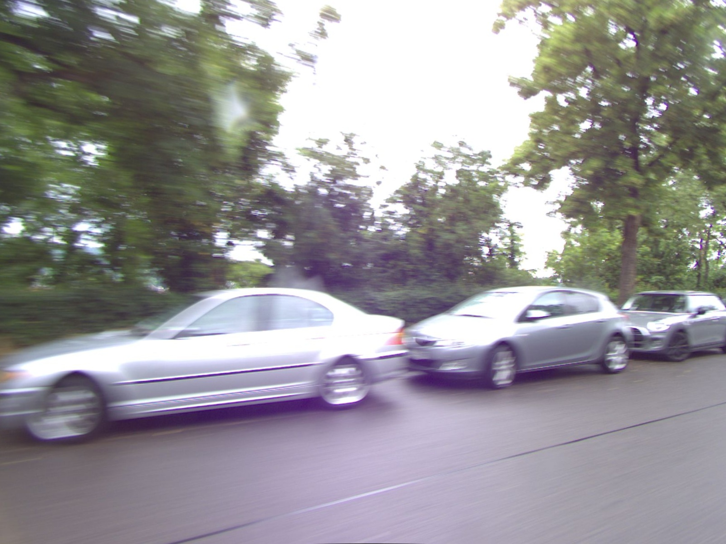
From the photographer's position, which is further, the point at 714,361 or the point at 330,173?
the point at 330,173

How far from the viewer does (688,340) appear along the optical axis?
9385 millimetres

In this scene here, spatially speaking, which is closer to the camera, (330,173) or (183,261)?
(183,261)

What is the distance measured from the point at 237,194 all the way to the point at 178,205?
1.65 metres

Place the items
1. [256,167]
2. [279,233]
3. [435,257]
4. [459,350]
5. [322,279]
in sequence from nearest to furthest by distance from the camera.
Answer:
[459,350], [256,167], [279,233], [322,279], [435,257]

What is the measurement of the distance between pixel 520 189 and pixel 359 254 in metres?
8.80

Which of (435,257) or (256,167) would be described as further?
(435,257)

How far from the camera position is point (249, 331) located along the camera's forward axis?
16.1ft

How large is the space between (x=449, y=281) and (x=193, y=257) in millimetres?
8448

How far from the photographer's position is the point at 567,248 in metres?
19.4

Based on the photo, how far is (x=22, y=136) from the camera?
9005mm

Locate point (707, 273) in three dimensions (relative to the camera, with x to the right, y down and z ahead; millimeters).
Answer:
(20629, 50, 26342)

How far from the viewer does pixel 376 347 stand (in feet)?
18.4

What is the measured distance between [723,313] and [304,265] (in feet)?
33.9

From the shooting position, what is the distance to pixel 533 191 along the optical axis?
1803cm

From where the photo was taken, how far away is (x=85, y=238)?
14.2m

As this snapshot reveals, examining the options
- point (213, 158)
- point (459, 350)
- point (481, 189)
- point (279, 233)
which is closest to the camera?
point (459, 350)

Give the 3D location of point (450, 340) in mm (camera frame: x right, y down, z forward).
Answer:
(1285, 973, 6532)

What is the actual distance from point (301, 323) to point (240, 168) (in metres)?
6.28

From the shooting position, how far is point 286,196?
12.1 metres

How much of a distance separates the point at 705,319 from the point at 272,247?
1025 centimetres

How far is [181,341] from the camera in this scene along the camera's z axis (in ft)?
15.1

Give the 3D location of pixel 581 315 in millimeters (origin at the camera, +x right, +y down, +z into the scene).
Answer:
(3717, 705, 7521)
